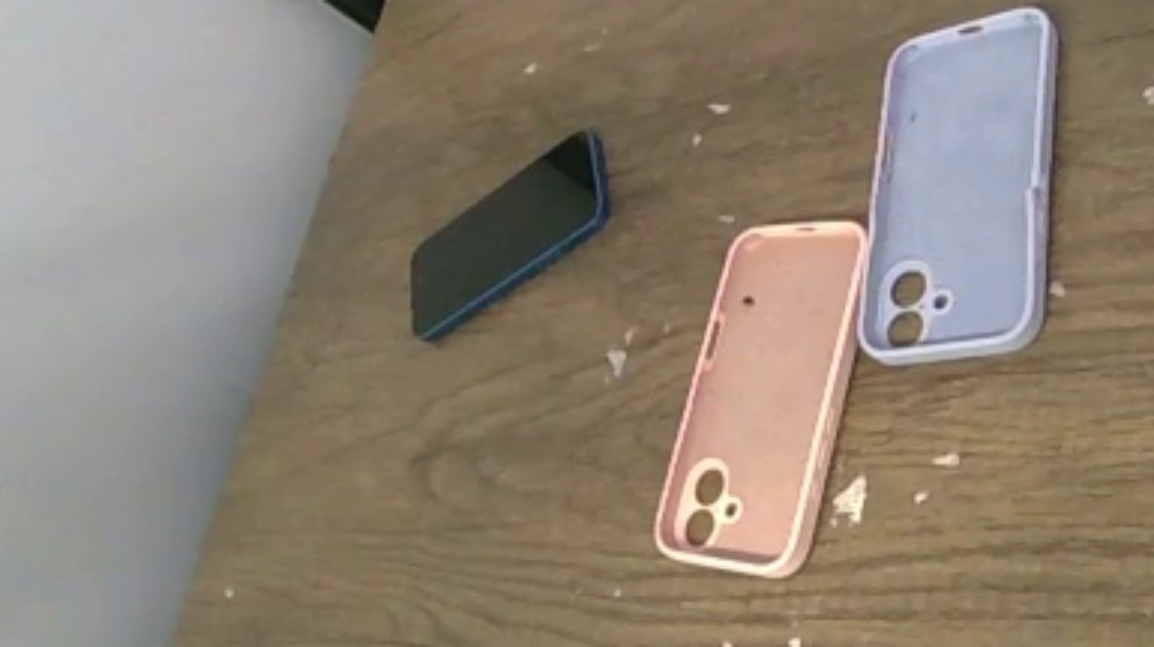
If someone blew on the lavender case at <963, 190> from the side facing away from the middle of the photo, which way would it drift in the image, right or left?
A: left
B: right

A

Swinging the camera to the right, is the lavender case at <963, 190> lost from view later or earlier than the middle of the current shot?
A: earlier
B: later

B

